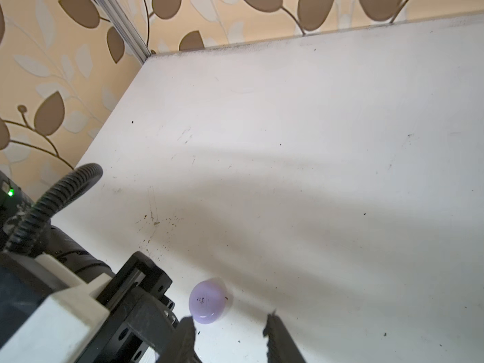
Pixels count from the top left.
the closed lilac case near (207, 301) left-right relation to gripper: Left.
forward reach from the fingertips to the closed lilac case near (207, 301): 14.3 cm.
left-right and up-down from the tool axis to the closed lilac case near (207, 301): Left: 2.4 cm / down: 15.1 cm.
